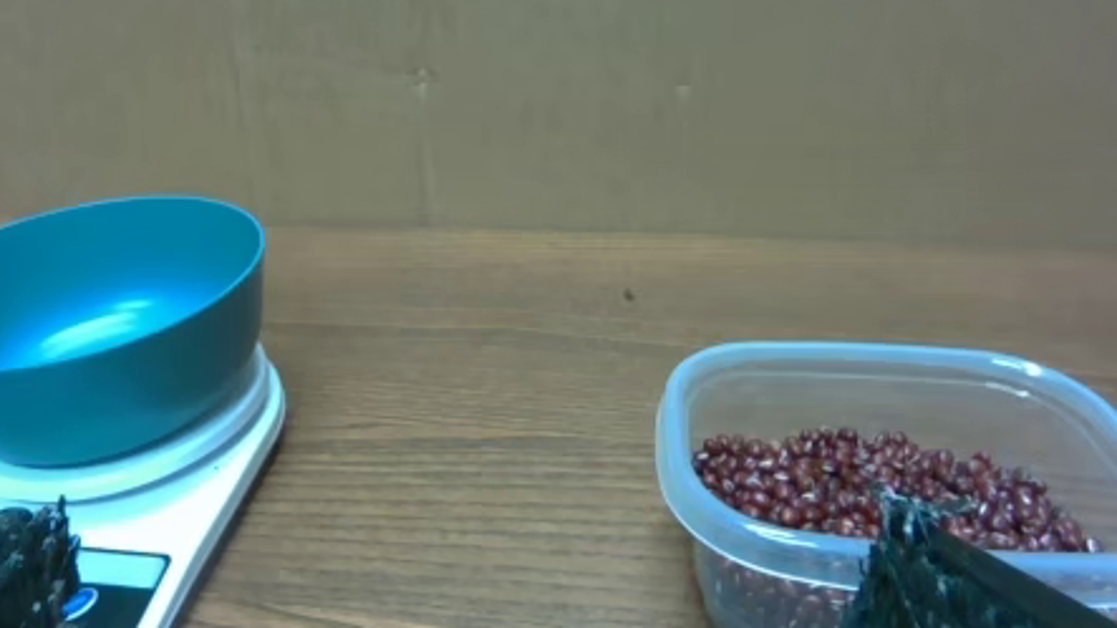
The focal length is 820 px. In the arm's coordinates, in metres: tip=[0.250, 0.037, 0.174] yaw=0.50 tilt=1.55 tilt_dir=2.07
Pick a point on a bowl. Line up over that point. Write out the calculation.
Bowl: pixel (79, 321)
Spot straight below the gripper: below the image
Offset right in the image ≈ -0.221 m
Offset up in the image ≈ 0.305 m
Image right, in the arm's axes = (cos(yaw), sin(yaw)) = (cos(0.50), sin(0.50)) = (0.878, 0.479)
Image up, in the arm's axes = (-sin(yaw), cos(yaw)) = (-0.479, 0.878)
Move = offset right × image right + offset up × image up = -0.221 × (0.878, 0.479) + 0.305 × (-0.479, 0.878) = (-0.340, 0.162) m
Target = tip + move = (0.250, 0.037) + (-0.340, 0.162) = (-0.090, 0.199) m
Distance to move = √((-0.340)² + 0.162²) = 0.377 m
Lined up to begin with (within 0.02 m)? 0.377 ≥ 0.02, so no
